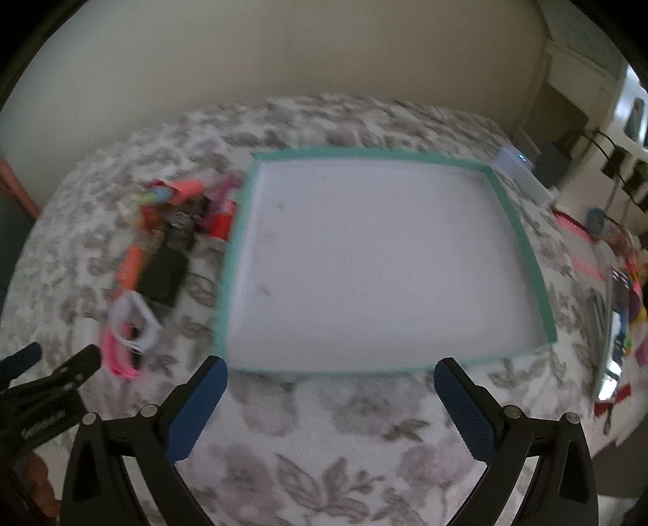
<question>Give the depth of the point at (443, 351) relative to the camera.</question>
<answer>Somewhere near 0.186 m.</answer>
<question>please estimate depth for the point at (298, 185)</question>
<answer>The camera is 0.266 m from the point at (298, 185).</answer>
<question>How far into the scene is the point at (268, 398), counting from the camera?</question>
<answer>0.177 m or so.</answer>
